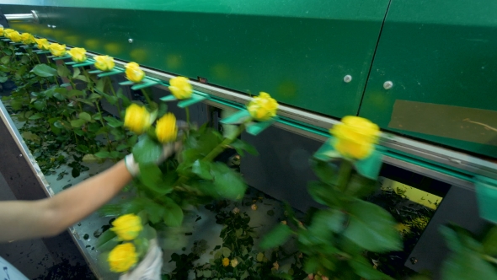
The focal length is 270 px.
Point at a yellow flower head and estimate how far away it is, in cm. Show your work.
Pixel: (355, 137)
Endpoints: (329, 131), (377, 137)
Size in pixels = sqrt((377 - 329)^2 + (137 - 131)^2) = 48 px
True size ≈ 4.9 cm
Distance = focal length * true size / size in pixels = 270 * 4.9 / 48 = 27.6 cm
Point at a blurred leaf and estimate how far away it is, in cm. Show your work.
Pixel: (371, 228)
Endpoints: (347, 206), (398, 250)
Size in pixels = sqrt((398 - 347)^2 + (250 - 206)^2) = 67 px
True size ≈ 7.4 cm
Distance = focal length * true size / size in pixels = 270 * 7.4 / 67 = 29.8 cm
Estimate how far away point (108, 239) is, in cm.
39.7
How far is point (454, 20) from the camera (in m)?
0.298
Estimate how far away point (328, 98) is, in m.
0.418
